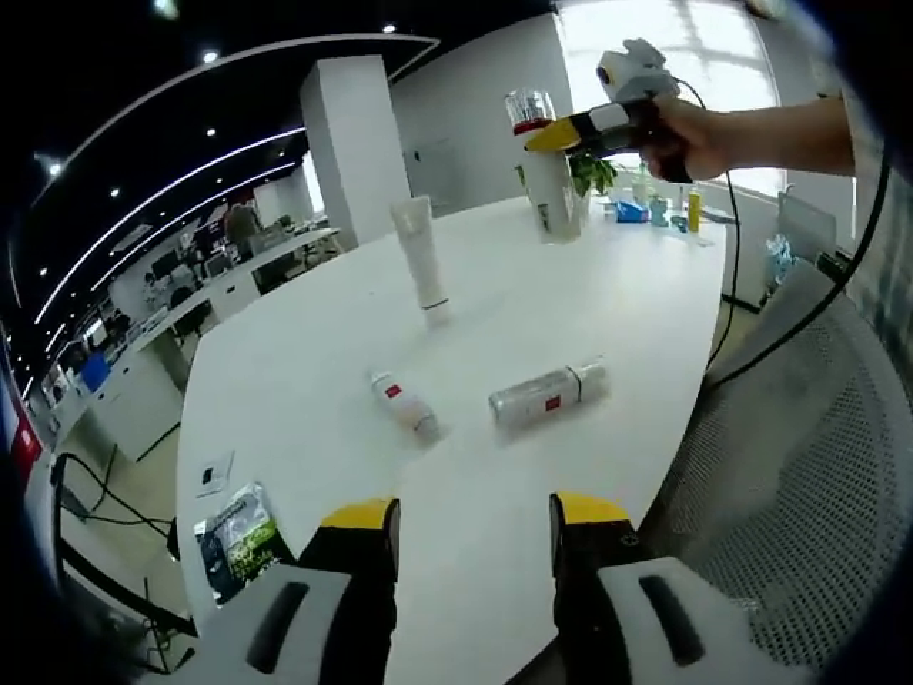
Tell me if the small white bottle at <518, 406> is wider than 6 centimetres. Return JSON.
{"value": false}
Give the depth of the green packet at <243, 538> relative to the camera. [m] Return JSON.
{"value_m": 0.187}
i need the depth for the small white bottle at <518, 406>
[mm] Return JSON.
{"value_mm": 256}
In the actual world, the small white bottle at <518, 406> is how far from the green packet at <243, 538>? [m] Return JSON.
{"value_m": 0.299}
